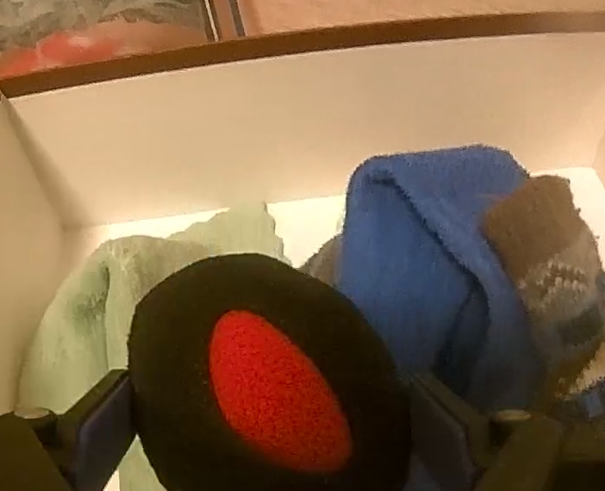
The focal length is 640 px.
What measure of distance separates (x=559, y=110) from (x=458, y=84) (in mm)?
67

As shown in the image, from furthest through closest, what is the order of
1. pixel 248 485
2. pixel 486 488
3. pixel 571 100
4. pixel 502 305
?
pixel 571 100 → pixel 502 305 → pixel 248 485 → pixel 486 488

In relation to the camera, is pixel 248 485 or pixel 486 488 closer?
pixel 486 488

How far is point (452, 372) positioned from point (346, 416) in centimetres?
11.0

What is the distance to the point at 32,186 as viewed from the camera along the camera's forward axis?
0.312m

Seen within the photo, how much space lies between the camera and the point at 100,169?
1.094 feet

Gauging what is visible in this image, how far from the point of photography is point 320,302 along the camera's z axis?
6.58 inches

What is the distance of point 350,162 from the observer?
0.350 m

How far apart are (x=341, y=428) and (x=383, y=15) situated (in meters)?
0.302

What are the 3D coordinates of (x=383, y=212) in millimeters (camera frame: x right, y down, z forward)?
(30, -12, 240)

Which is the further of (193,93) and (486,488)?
(193,93)

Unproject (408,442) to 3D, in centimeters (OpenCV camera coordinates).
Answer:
(2.5, 4.6, 14.5)

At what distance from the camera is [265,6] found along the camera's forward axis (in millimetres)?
419

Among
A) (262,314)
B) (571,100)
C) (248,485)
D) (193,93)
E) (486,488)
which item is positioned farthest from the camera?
(571,100)

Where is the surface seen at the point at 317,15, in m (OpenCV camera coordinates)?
(0.011, -0.150, 0.405)

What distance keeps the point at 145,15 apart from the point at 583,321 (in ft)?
0.952

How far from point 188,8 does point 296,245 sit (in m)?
0.157

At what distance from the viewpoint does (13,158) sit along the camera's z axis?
0.293 metres

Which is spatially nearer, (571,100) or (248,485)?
(248,485)

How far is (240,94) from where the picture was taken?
30.6 cm

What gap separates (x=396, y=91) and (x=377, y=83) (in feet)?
0.037

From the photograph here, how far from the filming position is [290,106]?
31.4 centimetres

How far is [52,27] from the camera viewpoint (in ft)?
1.109
